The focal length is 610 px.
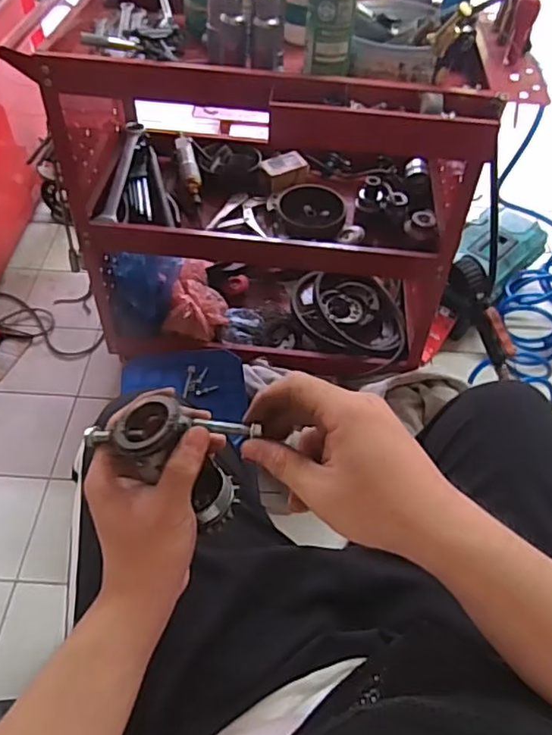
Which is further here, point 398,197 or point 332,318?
point 332,318

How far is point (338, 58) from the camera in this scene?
0.852 meters

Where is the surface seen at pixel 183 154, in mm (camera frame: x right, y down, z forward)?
(-198, -457, 1273)

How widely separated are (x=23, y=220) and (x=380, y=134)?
1.094 m

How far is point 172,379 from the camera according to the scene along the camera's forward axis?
1.080 meters

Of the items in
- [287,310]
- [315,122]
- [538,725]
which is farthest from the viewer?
[287,310]

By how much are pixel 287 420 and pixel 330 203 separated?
90.2cm

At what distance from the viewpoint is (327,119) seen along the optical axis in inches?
50.79

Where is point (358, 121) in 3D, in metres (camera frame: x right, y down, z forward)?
(0.178, -0.534, 1.291)

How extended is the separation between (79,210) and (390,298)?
0.740 m

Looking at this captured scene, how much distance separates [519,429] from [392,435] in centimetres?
31.6

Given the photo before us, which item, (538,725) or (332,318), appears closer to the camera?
(538,725)

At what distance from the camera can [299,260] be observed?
1523mm

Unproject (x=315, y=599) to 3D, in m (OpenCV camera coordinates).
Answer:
(0.035, 0.208, 0.557)

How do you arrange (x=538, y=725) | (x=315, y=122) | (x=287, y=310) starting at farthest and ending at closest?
1. (x=287, y=310)
2. (x=315, y=122)
3. (x=538, y=725)

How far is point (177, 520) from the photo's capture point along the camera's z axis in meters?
0.405

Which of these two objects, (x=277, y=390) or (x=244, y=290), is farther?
(x=244, y=290)

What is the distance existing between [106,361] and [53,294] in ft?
0.980

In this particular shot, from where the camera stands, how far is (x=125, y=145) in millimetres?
1285

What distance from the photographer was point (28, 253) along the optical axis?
1.707m

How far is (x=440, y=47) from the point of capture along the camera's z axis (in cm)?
85.2

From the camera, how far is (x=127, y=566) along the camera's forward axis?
1.342 ft

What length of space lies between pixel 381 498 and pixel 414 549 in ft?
0.112
